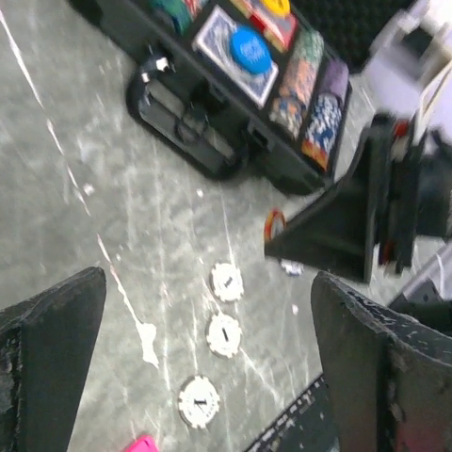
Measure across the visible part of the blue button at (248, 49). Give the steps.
Actual size ≈ 4.9 cm
Opposite edges: (233, 34), (269, 70)
Apparent size = sqrt((269 - 233)^2 + (70 - 34)^2) = 51 px
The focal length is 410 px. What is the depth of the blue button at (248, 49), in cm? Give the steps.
Distance = focal length * actual size / apparent size = 410 * 4.9 / 51 = 39.4 cm
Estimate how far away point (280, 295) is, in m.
0.428
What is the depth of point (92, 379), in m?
0.288
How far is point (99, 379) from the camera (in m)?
0.291
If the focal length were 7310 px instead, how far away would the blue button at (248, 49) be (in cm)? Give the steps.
Distance = focal length * actual size / apparent size = 7310 * 4.9 / 51 = 702.3 cm
